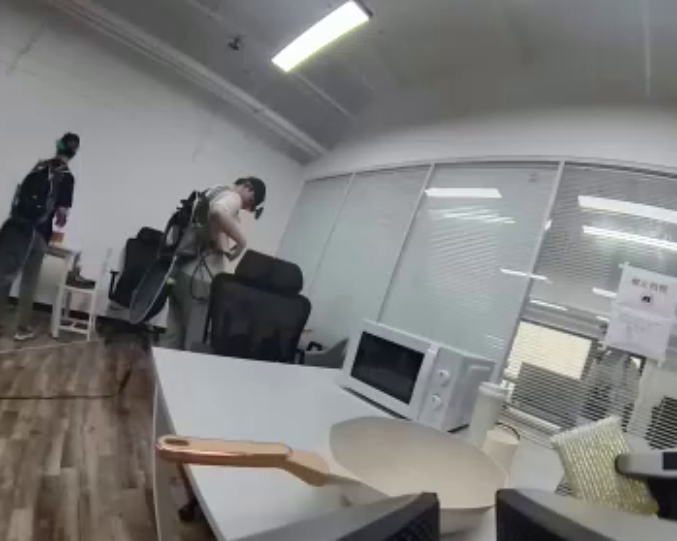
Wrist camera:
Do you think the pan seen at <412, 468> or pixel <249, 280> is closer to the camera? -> The pan seen at <412, 468> sits closer.
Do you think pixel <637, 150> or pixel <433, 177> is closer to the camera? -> Pixel <637, 150> sits closer.
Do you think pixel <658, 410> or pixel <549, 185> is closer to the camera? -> Pixel <658, 410> sits closer.
